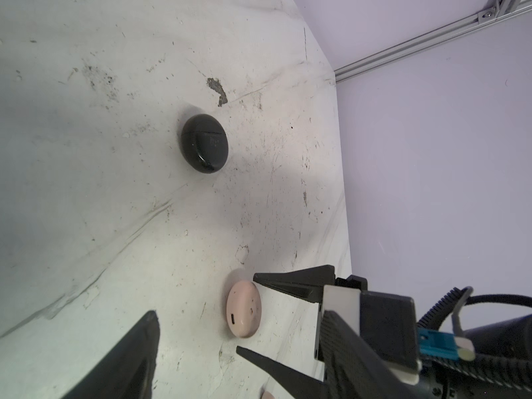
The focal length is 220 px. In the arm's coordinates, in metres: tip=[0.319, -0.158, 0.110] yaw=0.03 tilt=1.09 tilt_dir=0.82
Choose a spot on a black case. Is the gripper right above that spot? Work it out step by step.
Black case: pixel (204, 143)
Spot straight below the gripper: (131, 296)
Gap right in the image ≈ 0.038 m
Gap up in the image ≈ 0.110 m
Image right, in the arm's axes = (cos(yaw), sin(yaw)) = (cos(0.03), sin(0.03)) = (1.000, 0.030)
Image up, in the arm's axes = (-sin(yaw), cos(yaw)) = (-0.030, 1.000)
Move = gap right × image right + gap up × image up = 0.038 × (1.000, 0.030) + 0.110 × (-0.030, 1.000) = (0.035, 0.111) m
Goal = tip + move = (0.319, -0.158) + (0.035, 0.111) = (0.354, -0.047) m
Distance to move = √(0.035² + 0.111²) = 0.116 m
Lined up (within 0.02 m)? 0.116 ≥ 0.02, so no
